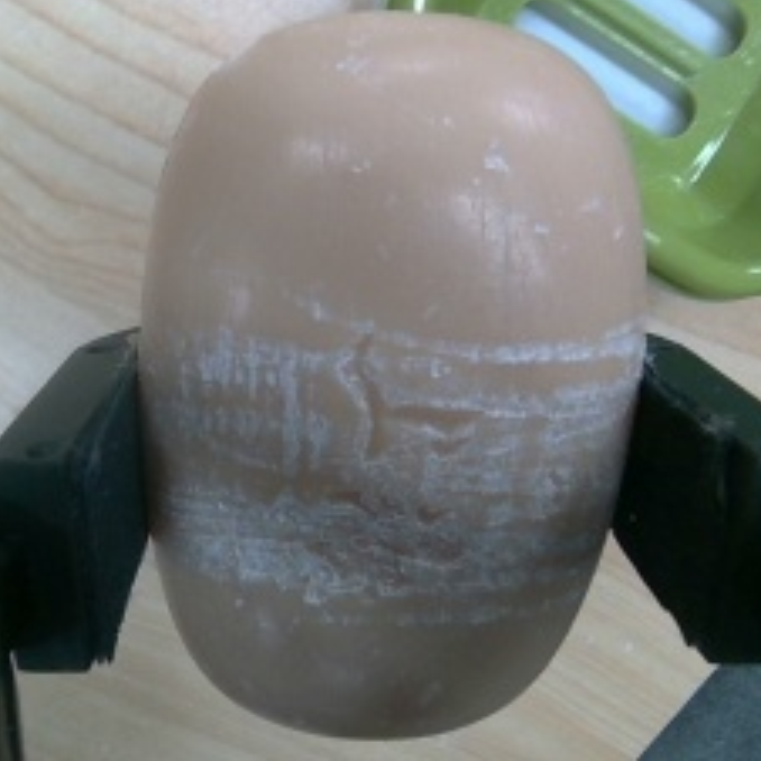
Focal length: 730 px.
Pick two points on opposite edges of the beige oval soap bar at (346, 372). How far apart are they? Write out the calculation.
Actual span ≈ 5.4 cm
Endpoints: (142, 360), (633, 391)
Span in the image = √((633 − 142)² + (391 − 360)²) = 492 px
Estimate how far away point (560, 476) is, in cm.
7.7
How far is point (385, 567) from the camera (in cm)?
7.6
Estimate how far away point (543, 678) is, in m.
0.201
